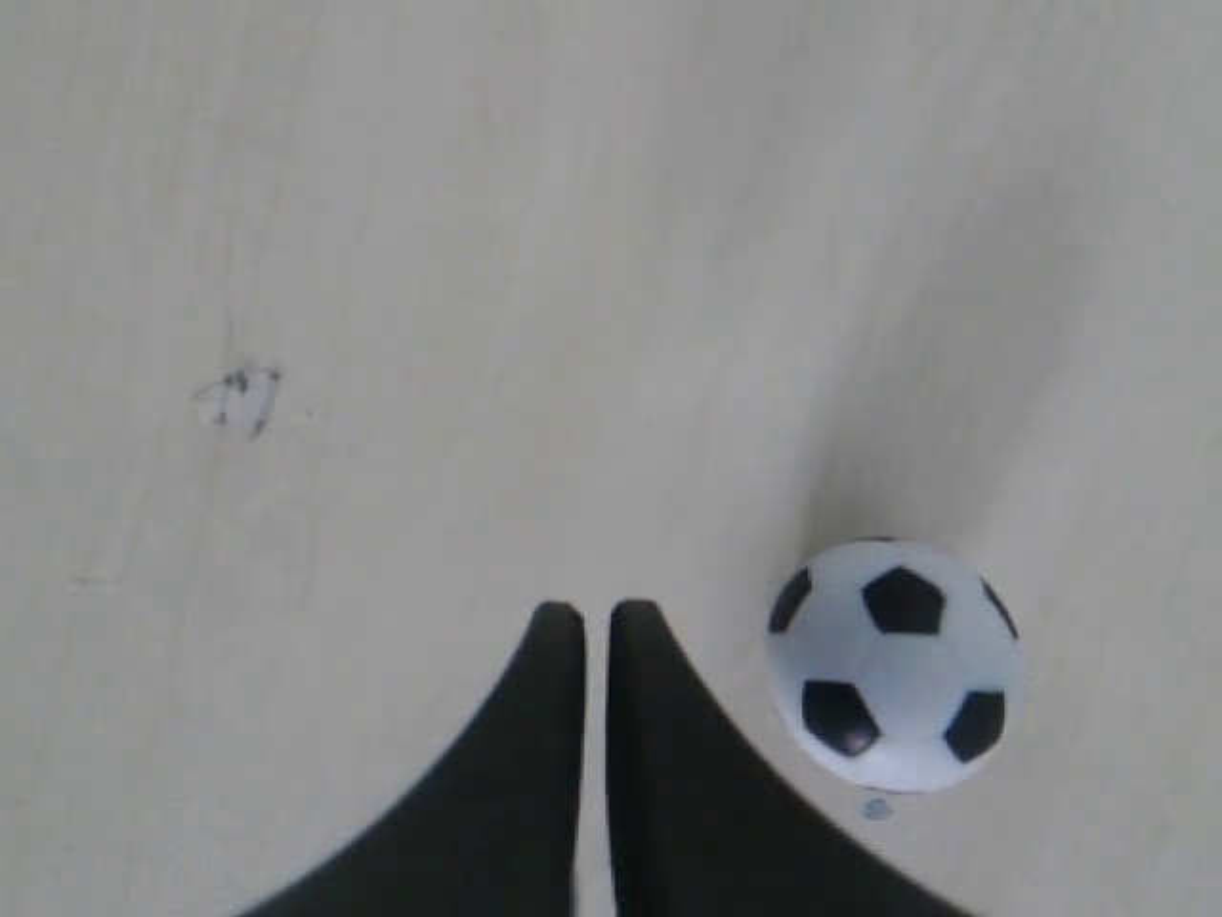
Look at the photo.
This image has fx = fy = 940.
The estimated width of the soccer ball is 3.3 cm.
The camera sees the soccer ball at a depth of 12.3 cm.
